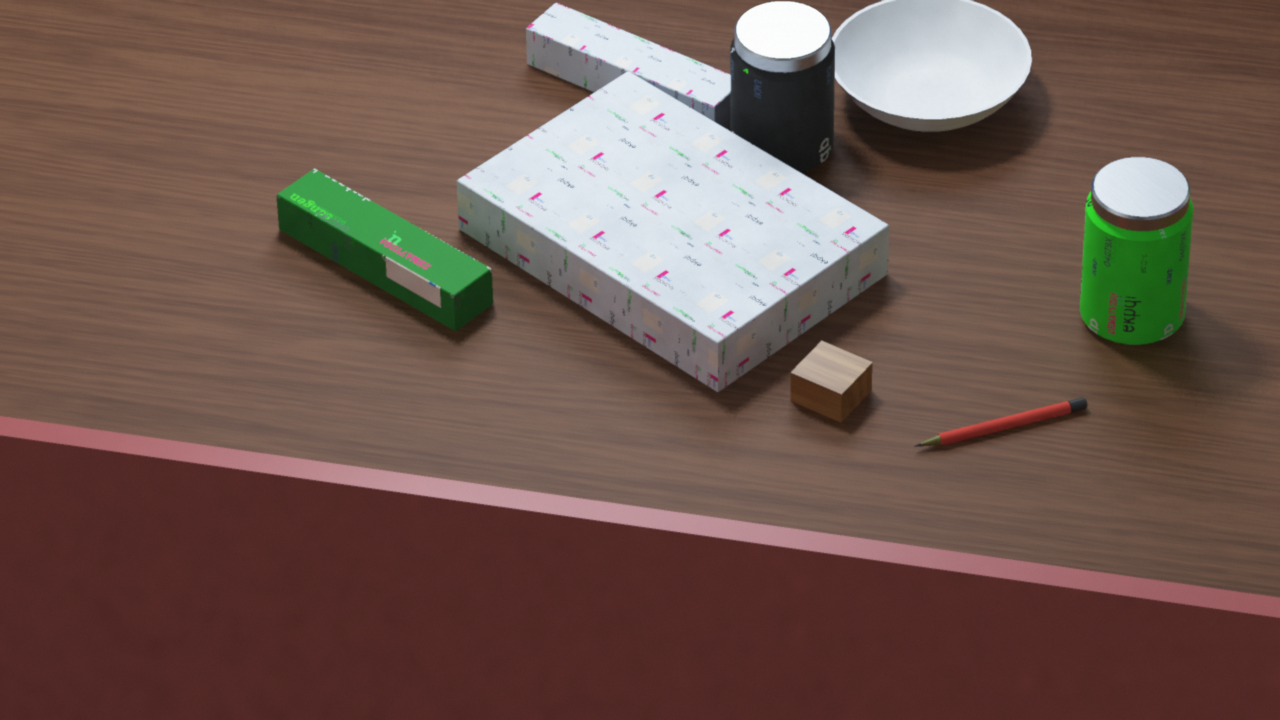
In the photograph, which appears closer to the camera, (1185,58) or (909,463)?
(909,463)

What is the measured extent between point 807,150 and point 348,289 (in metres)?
0.389

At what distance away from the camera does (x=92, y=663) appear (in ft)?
12.193

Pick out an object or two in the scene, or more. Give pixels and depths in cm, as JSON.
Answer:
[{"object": "block", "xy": [831, 381], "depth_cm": 373.7}, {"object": "bowl", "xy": [930, 62], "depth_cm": 407.1}]

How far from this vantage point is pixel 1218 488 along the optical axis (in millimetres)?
3684

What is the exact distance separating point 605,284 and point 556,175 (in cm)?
12.6

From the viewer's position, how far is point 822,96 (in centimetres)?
392.7

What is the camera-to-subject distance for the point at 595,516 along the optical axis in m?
3.505

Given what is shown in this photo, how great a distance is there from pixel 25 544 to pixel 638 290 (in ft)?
1.674

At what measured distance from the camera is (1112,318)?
12.429ft

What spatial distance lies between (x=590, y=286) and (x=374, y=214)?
0.616 feet

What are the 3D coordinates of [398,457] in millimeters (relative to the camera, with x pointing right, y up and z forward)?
(-182, -74, 3722)

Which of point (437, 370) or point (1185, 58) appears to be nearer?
point (437, 370)

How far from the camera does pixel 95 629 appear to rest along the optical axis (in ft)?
12.110

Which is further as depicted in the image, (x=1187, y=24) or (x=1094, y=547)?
(x=1187, y=24)

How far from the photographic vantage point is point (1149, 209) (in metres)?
3.728

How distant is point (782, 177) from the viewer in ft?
12.752

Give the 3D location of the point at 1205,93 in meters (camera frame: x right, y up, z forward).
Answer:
(0.463, 0.218, 4.043)
